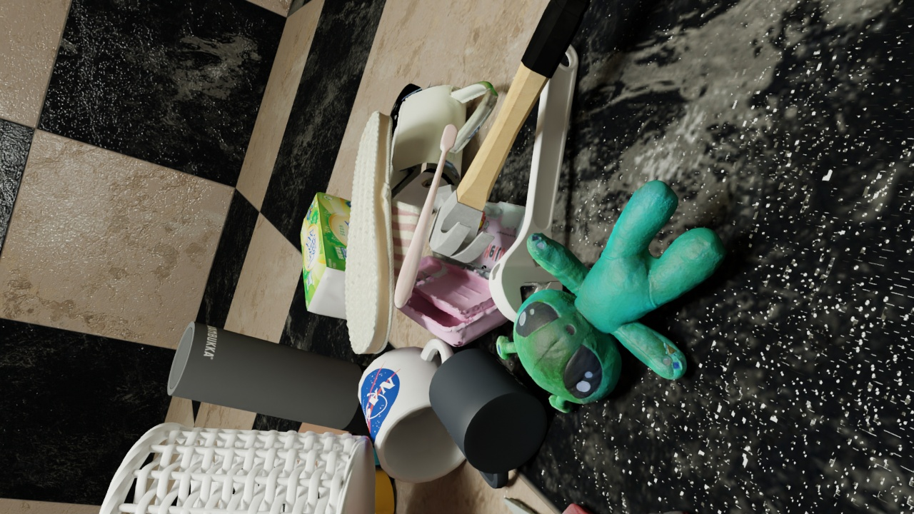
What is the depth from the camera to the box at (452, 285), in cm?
66.4
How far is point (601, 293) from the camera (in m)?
0.409
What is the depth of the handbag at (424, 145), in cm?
74.9
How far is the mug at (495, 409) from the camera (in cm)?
53.7
